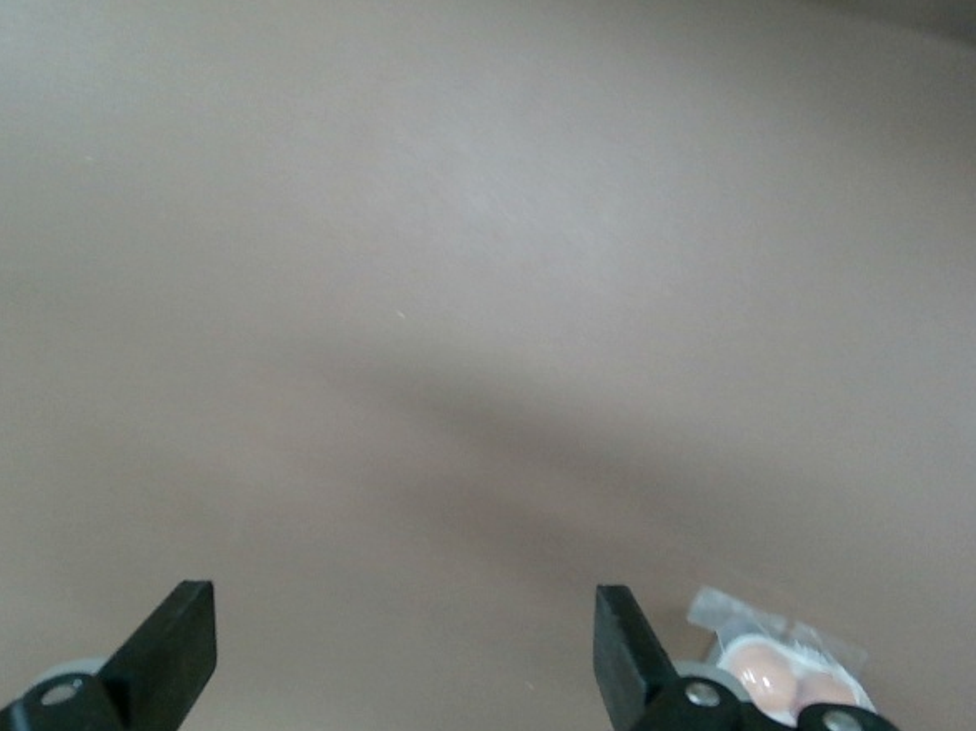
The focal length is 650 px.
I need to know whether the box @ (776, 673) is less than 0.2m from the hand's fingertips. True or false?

false

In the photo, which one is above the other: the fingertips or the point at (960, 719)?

the fingertips

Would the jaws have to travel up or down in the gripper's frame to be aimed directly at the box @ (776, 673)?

down

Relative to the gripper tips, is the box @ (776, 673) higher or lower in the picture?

lower

